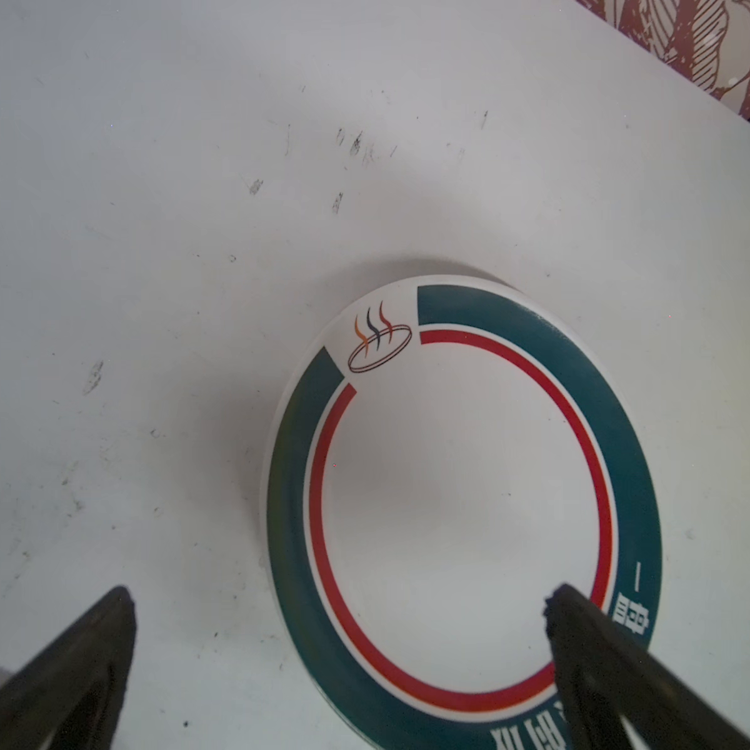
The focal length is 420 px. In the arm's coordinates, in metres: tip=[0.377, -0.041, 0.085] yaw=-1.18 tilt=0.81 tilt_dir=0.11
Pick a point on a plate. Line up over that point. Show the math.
Plate: pixel (455, 477)
Where the gripper would land: (288, 575)
Error right in the image ~ 0.075 m
Error up in the image ~ 0.032 m
Image right, in the arm's axes = (cos(yaw), sin(yaw)) = (cos(-1.18), sin(-1.18)) = (0.381, -0.925)
Image up, in the arm's axes = (-sin(yaw), cos(yaw)) = (0.925, 0.381)
Move = error right * image right + error up * image up = 0.075 * (0.381, -0.925) + 0.032 * (0.925, 0.381) = (0.058, -0.057) m
Target = tip + move = (0.377, -0.041) + (0.058, -0.057) = (0.435, -0.098) m
Distance to move = sqrt(0.058**2 + (-0.057)**2) = 0.081 m
Lined up before moving (within 0.02 m)? 0.081 >= 0.02, so no
